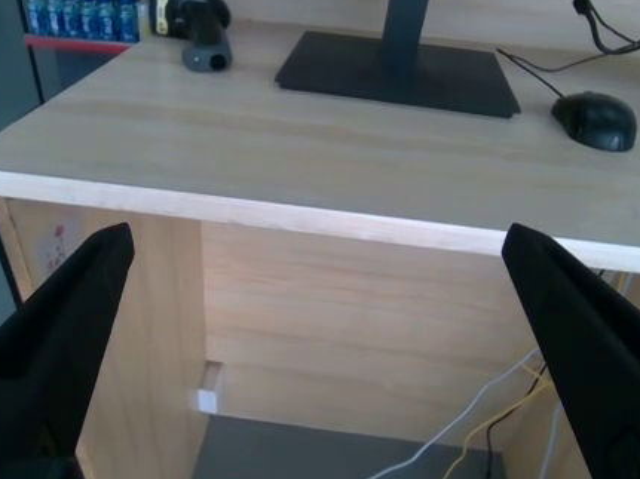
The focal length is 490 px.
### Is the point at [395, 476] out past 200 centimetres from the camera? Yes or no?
No

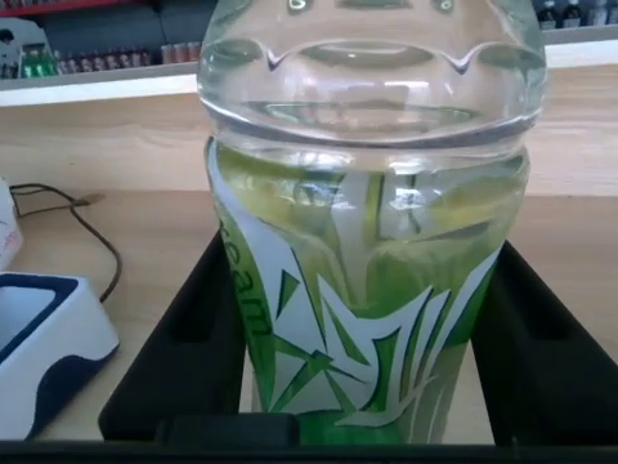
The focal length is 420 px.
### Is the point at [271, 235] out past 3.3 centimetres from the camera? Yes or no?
Yes

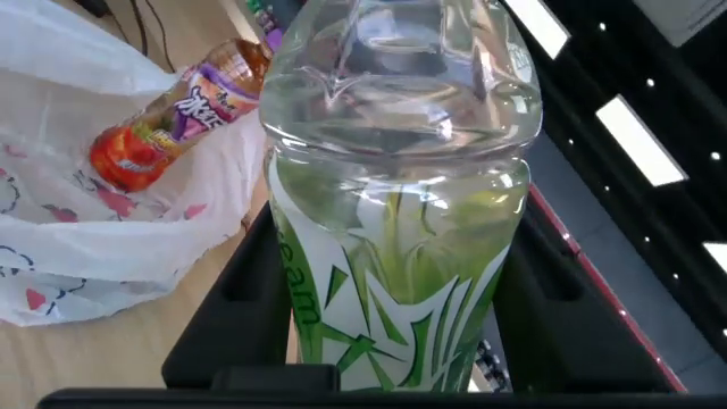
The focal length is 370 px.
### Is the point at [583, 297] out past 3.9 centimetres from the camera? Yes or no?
Yes

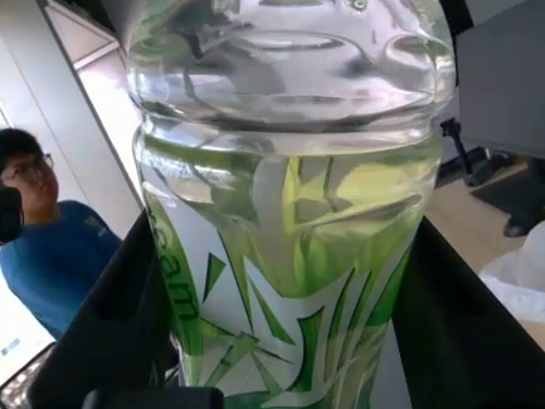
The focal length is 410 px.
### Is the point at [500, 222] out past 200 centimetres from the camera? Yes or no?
No

